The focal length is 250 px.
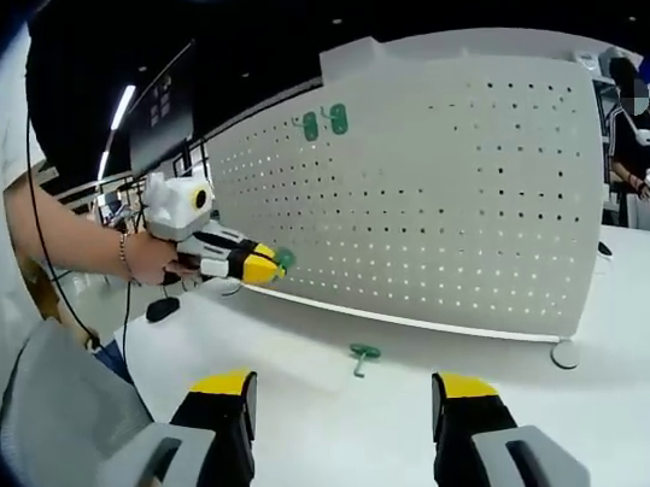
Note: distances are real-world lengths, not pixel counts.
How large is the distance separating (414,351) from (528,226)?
223 mm

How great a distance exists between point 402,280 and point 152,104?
1041 millimetres

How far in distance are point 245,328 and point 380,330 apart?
0.242 m

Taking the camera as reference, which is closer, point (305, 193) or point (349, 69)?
point (305, 193)

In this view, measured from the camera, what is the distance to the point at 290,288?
1.679 ft

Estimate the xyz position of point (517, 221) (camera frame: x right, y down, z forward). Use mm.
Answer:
(226, -29, 237)

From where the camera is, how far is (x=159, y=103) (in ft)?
2.220

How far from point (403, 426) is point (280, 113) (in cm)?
47.1

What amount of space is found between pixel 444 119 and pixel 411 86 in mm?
60

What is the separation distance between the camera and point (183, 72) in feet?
1.905

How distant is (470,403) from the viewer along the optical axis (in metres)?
0.062

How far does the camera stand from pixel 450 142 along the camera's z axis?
259 millimetres

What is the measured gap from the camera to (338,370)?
0.994 ft

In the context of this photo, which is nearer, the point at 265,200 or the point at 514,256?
the point at 514,256

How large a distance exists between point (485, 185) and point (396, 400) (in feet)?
0.882

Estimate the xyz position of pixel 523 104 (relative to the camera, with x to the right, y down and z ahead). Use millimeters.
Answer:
(219, -162, 189)

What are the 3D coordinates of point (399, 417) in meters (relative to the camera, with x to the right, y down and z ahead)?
(0.076, 0.183, 0.214)

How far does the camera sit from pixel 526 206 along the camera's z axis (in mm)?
226

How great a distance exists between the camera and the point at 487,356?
26.1cm

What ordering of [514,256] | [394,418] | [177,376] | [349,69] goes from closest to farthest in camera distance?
1. [394,418]
2. [514,256]
3. [177,376]
4. [349,69]

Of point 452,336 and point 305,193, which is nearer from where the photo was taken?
point 452,336

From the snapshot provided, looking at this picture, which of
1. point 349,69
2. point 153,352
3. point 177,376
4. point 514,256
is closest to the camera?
point 514,256

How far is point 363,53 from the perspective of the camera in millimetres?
2353
